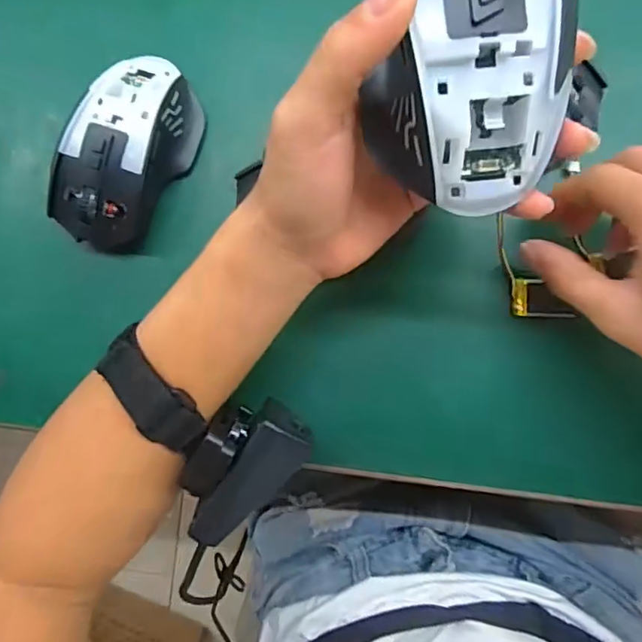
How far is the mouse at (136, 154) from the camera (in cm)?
32.2
